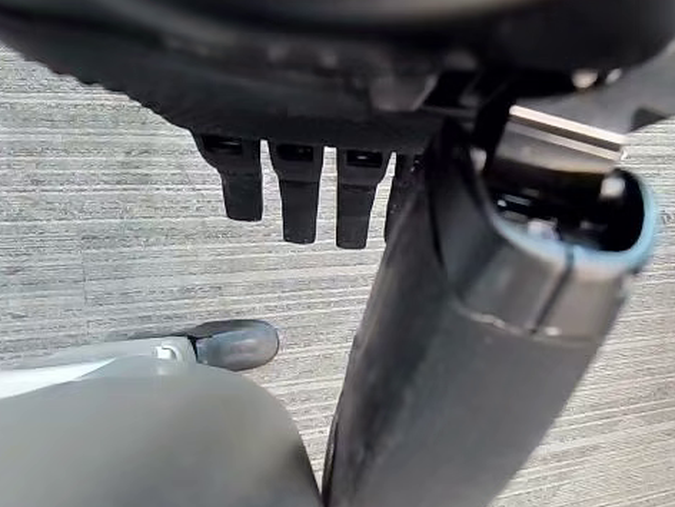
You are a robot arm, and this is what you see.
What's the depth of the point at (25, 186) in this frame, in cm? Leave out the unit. 57.9
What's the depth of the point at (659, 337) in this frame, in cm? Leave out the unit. 72.1
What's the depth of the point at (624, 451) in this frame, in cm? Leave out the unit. 70.0
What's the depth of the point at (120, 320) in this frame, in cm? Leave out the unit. 58.7
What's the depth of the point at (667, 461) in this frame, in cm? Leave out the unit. 71.2
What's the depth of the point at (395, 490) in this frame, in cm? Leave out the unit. 7.2
